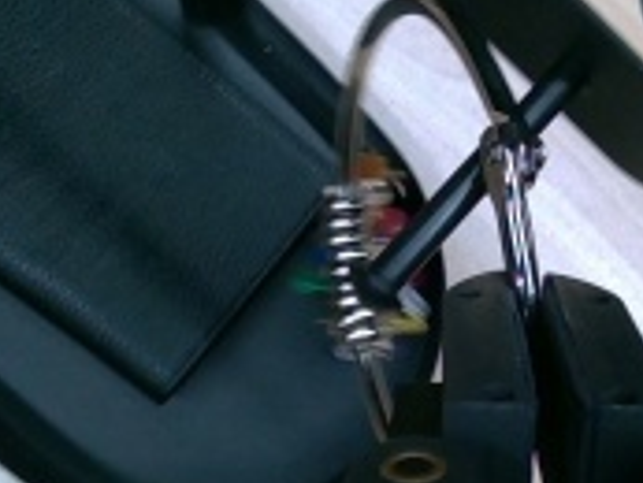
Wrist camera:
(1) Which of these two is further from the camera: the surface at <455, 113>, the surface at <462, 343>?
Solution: surface at <455, 113>
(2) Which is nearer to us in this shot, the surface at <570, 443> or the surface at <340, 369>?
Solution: surface at <570, 443>
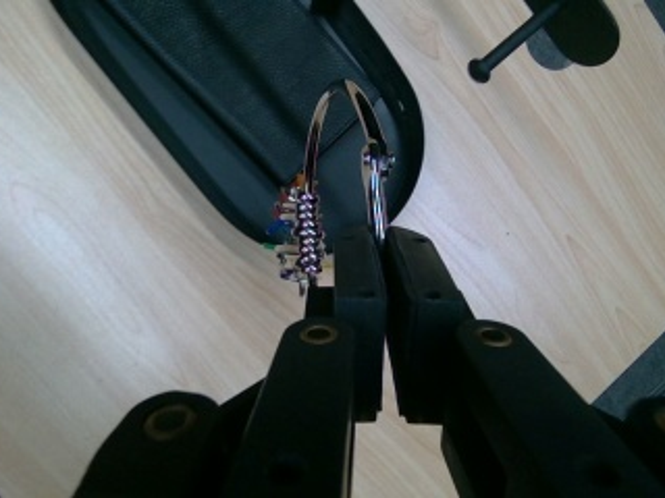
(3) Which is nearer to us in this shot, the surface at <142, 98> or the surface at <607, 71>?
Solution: surface at <142, 98>
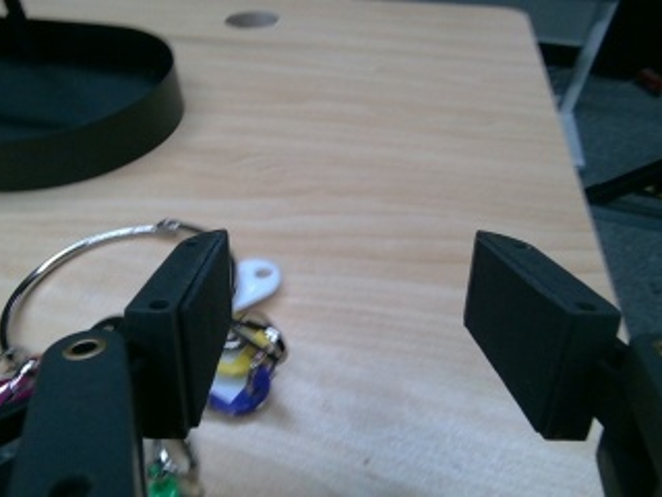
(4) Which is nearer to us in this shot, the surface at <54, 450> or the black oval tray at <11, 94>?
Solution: surface at <54, 450>
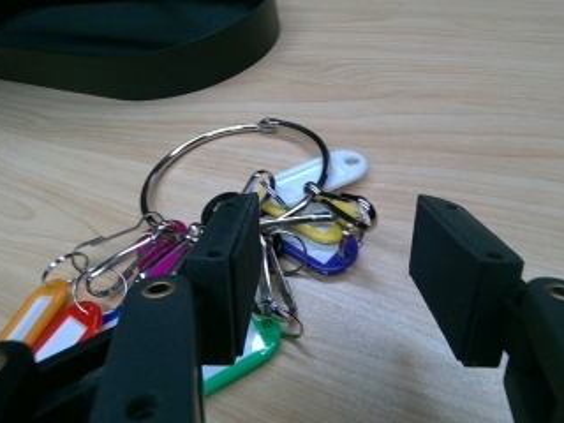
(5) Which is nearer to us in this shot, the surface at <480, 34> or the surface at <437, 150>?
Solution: surface at <437, 150>
